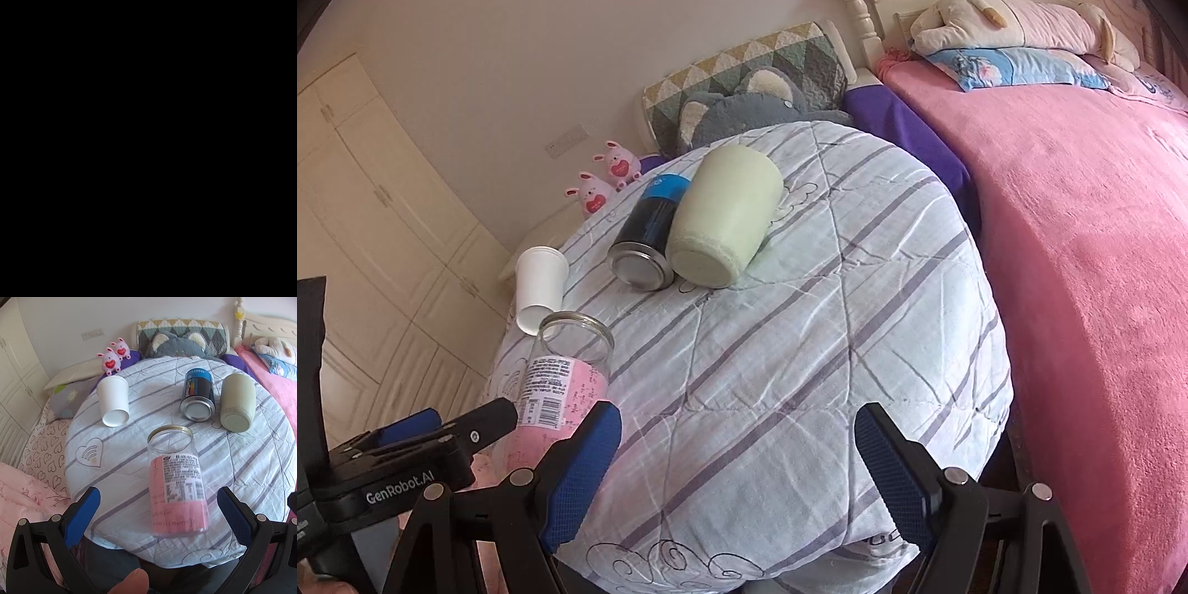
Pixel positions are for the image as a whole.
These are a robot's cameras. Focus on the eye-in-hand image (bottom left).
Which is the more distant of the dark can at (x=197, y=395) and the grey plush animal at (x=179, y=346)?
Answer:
the grey plush animal
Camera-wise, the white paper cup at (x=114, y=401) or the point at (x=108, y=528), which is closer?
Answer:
the point at (x=108, y=528)
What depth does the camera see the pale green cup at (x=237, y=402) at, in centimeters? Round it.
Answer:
19 centimeters
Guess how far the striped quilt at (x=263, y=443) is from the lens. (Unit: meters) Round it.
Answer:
0.20 meters
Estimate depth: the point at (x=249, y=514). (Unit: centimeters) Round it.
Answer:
6 centimeters
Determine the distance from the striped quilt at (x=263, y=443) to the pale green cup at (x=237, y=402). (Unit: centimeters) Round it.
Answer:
10 centimeters
